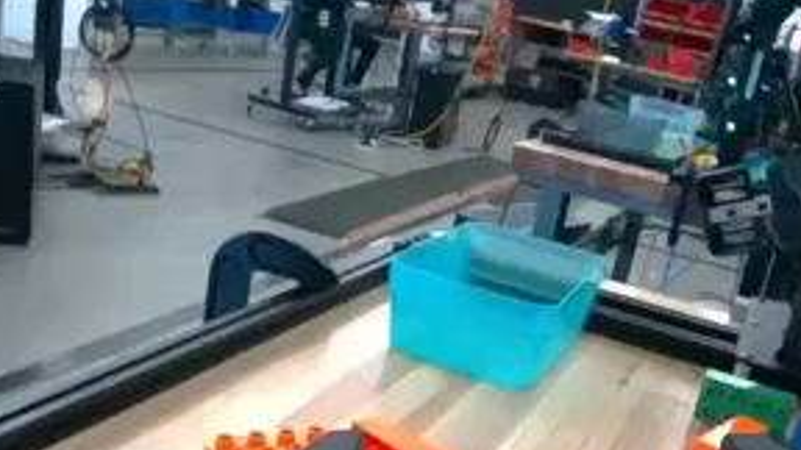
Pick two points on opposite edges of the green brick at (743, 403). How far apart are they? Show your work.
Physical span ≈ 6.4 cm
Endpoints: (702, 393), (791, 415)
Span in pixels = √((791 - 702)² + (415 - 393)²) = 92 px
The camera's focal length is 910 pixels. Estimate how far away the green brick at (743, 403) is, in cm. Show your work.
Distance from the camera = focal length · physical span / span in pixels = 910 · 6.4 / 92 = 63.3 cm
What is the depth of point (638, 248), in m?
2.763
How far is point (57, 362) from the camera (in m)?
2.509
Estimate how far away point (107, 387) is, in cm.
48.7
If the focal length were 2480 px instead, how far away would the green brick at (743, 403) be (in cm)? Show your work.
Distance from the camera = focal length · physical span / span in pixels = 2480 · 6.4 / 92 = 172.5 cm
